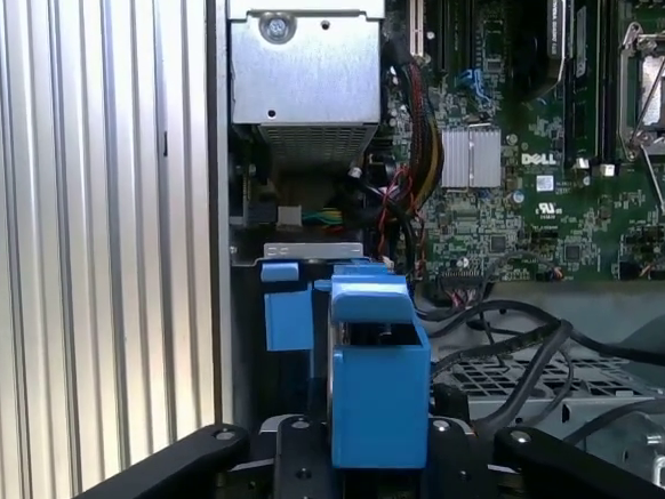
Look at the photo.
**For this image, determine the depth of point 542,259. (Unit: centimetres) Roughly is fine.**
Maybe 34 cm.

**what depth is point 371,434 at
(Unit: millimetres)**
That's 102 mm.

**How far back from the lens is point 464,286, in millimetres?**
339 mm or so.

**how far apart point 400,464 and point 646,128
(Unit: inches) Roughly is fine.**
approx 14 in

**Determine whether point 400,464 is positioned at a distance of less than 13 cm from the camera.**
yes

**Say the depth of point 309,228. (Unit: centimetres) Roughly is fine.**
Looks like 27 cm.

